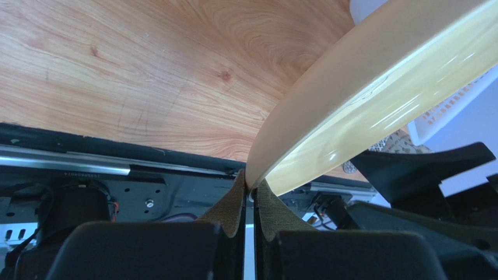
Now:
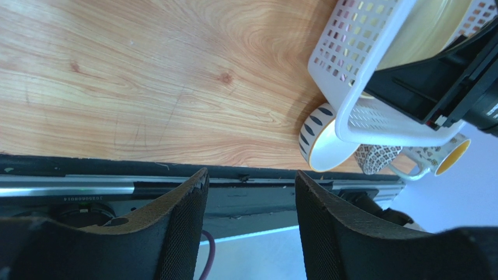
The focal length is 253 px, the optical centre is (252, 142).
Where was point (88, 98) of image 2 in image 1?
[101, 81]
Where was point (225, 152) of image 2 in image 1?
[216, 144]
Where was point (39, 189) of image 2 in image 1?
[42, 161]
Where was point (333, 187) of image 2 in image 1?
[311, 188]
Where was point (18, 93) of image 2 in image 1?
[39, 69]
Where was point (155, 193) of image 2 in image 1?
[149, 177]
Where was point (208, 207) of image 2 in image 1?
[196, 196]
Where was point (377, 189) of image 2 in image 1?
[351, 195]
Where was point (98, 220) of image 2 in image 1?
[95, 196]
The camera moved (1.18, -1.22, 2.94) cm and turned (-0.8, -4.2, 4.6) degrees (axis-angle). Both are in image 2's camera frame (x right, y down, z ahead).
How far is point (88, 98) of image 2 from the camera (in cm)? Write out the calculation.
Match in image 1: (101, 81)
Lens distortion: small
Without the rotation = (101, 81) rotated by (0.8, 4.2, -4.6) degrees = (120, 91)
Parallax in x = 120 - 88 = 32 px
Pixels from centre = 120 - 252 = -132 px
Depth = (focal length * move right - pixels from centre * move ahead) / parallax = (253 * 1.18 - (-132) * 2.94) / 32 = (298.54 - (-388.08)) / 32 = 686.62 / 32 = 21.5 cm
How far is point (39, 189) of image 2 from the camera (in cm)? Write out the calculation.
Match in image 1: (42, 161)
Lens distortion: small
Without the rotation = (42, 161) rotated by (0.8, 4.2, -4.6) degrees = (74, 172)
Parallax in x = 74 - 39 = 35 px
Pixels from centre = 74 - 252 = -178 px
Depth = (focal length * move right - pixels from centre * move ahead) / parallax = (253 * 1.18 - (-178) * 2.94) / 35 = (298.54 - (-523.32)) / 35 = 821.86 / 35 = 23.5 cm
